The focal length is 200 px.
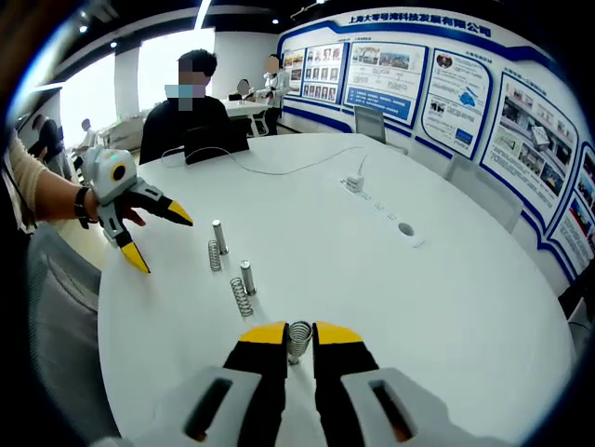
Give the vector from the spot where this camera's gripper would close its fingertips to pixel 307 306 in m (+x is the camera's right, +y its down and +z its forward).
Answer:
(0.004, 0.035, 0.109)

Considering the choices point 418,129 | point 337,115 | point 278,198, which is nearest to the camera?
point 278,198

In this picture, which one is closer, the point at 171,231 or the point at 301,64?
the point at 171,231

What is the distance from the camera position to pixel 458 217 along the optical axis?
462 mm

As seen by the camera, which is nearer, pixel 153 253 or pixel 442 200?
pixel 153 253

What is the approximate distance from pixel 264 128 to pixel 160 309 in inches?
93.30

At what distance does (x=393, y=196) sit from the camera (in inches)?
19.13

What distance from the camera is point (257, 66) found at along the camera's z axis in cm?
318.0

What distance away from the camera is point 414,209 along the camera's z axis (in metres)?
0.445

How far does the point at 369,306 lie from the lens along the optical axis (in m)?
0.240

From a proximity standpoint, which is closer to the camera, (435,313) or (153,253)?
(435,313)

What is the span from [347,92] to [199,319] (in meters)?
2.966

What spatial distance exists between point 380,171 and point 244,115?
186.4 centimetres

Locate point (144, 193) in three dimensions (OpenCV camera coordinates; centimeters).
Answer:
(-23.7, -5.6, 22.5)

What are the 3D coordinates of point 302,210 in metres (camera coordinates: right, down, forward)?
(0.003, -0.038, 0.387)

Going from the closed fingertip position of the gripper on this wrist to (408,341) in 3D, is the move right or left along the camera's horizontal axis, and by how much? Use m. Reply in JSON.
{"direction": "right", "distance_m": 0.137}

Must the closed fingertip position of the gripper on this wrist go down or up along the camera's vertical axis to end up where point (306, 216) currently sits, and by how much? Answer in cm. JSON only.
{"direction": "up", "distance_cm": 8.8}

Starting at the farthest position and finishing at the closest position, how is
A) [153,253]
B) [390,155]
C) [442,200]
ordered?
[390,155], [442,200], [153,253]

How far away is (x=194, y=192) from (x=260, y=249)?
24.7 centimetres

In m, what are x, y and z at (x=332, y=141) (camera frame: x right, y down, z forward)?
(0.143, -0.406, 0.821)

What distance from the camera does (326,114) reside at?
8.986ft

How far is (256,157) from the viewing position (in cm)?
57.9

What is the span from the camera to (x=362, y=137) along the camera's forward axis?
0.987m

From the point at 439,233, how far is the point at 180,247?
0.538 metres

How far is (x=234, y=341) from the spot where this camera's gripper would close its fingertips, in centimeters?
12.0

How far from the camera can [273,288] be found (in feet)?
0.824

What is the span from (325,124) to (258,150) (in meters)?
2.694
